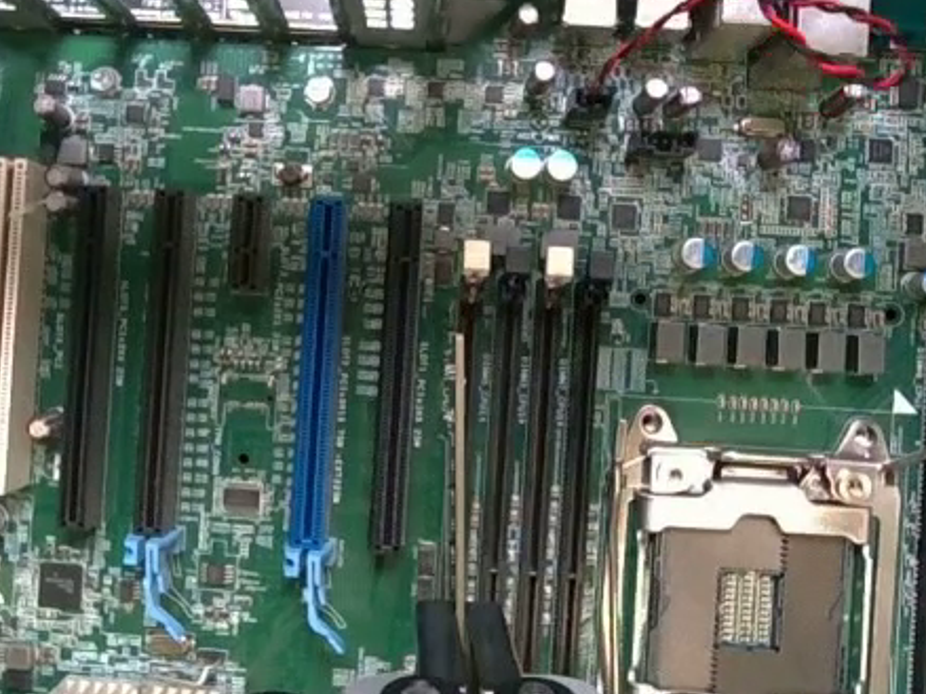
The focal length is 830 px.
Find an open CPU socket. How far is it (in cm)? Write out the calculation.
Position in the image: (754, 591)
Edges: (636, 577), (895, 589)
Apparent size = √((895 - 636)² + (589 - 577)²) = 259 px
Actual size ≈ 6.9 cm
Distance from the camera = focal length × actual size / apparent size = 830 × 6.9 / 259 = 22.1 cm
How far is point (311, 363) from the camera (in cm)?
21.3
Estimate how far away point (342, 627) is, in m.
0.221
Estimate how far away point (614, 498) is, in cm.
21.7
